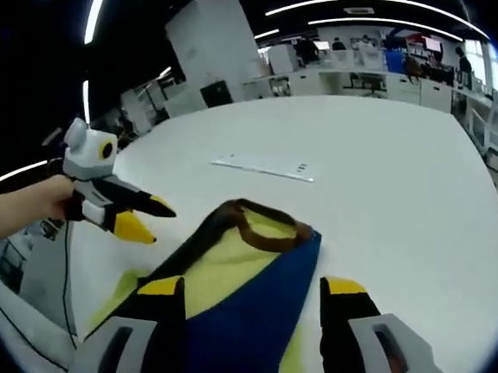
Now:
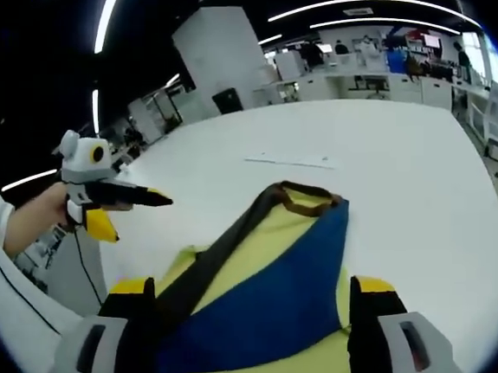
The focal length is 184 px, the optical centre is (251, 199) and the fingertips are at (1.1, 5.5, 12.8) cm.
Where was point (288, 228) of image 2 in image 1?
[242, 261]
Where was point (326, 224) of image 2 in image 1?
[288, 264]
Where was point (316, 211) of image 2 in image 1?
[277, 245]
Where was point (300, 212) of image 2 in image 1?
[257, 245]
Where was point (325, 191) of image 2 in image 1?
[289, 218]
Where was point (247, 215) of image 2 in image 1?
[193, 239]
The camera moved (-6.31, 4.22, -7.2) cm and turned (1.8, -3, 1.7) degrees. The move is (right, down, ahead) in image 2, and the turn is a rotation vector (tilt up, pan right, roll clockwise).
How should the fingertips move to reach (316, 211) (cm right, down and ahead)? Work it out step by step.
In image 1: (277, 245)
Lens distortion: small
With the camera's turn undone = (277, 245) rotated by (-1.8, 3, -1.7) degrees = (289, 251)
Shift in y = 251 - 211 = 40 px
Pixels from centre = 251 - 199 = 52 px
Depth = (focal length * move down - pixels from centre * move ahead) / shift = (184 * 4.22 - 52 * (-7.2)) / 40 = (776.48 - (-374.4)) / 40 = 1150.88 / 40 = 28.8 cm
Right of the camera ~ 10.6 cm
Down from the camera ~ 2.0 cm
Offset = (right, down, depth) - fingertips = (10.6, 2.0, 28.8) - (1.1, 5.5, 12.8) = (9.5, -3.5, 16.0) cm
Would the fingertips close on that exact spot? no
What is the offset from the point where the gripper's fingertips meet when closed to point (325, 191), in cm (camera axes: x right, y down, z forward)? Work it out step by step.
In image 1: (289, 218)
Lens distortion: small
With the camera's turn undone = (289, 218) rotated by (-1.8, 3, -1.7) degrees = (300, 223)
Shift in y = 223 - 191 = 32 px
Pixels from centre = 223 - 199 = 24 px
Depth = (focal length * move down - pixels from centre * move ahead) / shift = (184 * 4.22 - 24 * (-7.2)) / 32 = (776.48 - (-172.8)) / 32 = 949.28 / 32 = 29.7 cm
Right of the camera ~ 12.5 cm
Down from the camera ~ -1.3 cm
Offset = (right, down, depth) - fingertips = (12.5, -1.3, 29.7) - (1.1, 5.5, 12.8) = (11.4, -6.8, 16.9) cm
Would the fingertips close on that exact spot? no
